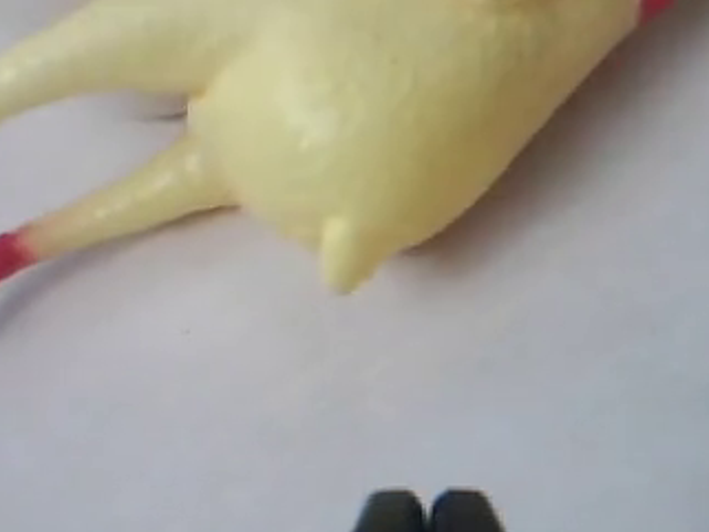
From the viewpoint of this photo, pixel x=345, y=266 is 0.263 m away.
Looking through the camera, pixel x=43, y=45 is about 0.258 m away.
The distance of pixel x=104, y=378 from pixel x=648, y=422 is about 0.150 m.
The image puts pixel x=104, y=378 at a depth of 0.312 m.
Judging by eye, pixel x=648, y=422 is 0.273 m from the camera.
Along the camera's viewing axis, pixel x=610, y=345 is 0.285 m out.
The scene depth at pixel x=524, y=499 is 0.269 m.
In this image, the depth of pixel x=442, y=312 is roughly 0.301 m.
